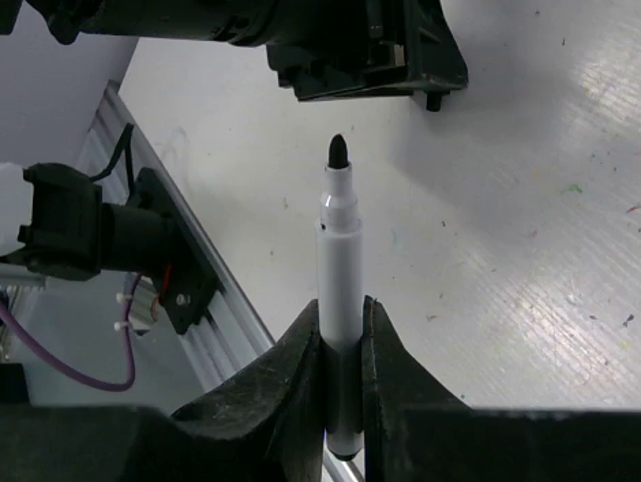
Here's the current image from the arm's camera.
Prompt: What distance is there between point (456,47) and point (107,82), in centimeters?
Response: About 56.7 cm.

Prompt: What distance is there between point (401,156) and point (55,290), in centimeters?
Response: About 62.0 cm.

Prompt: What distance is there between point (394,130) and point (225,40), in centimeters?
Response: About 15.5 cm.

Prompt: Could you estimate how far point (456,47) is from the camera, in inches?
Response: Looks like 11.7 in.

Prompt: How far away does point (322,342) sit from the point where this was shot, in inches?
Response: I'd estimate 4.6 in.

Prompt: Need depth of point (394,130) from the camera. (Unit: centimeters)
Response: Point (394,130) sits about 35.2 cm away.

